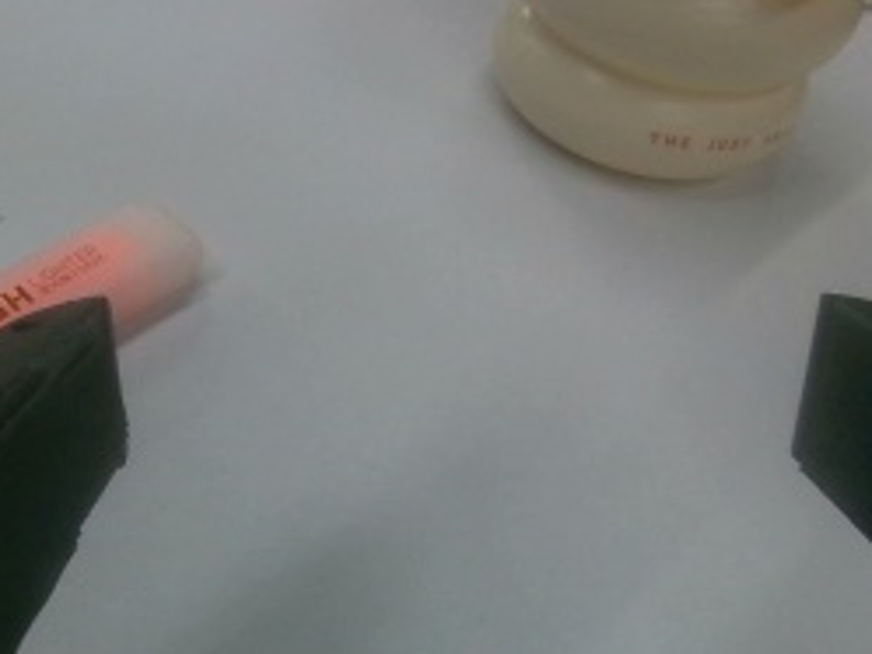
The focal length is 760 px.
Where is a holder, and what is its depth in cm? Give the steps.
Pixel: (695, 33)
Endpoints: (502, 19), (859, 19)
Span in the image = 859 − 502 = 357 px
Actual span ≈ 9.9 cm
Depth = focal length × actual span ÷ span in the image = 760 × 9.9 ÷ 357 = 21.1 cm
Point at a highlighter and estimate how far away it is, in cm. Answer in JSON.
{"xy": [19, 295], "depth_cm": 16.0}
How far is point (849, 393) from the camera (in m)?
0.084
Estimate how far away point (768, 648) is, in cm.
14.2
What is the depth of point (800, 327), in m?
0.201
